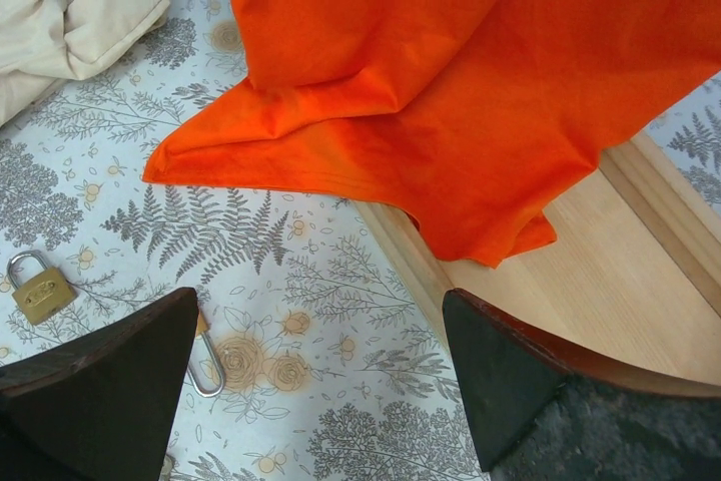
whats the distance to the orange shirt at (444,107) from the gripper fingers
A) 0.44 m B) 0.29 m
B
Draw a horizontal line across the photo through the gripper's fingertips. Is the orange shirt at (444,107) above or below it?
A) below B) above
B
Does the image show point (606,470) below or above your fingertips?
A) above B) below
B
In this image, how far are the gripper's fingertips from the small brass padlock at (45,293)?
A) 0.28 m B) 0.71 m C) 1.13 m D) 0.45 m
A
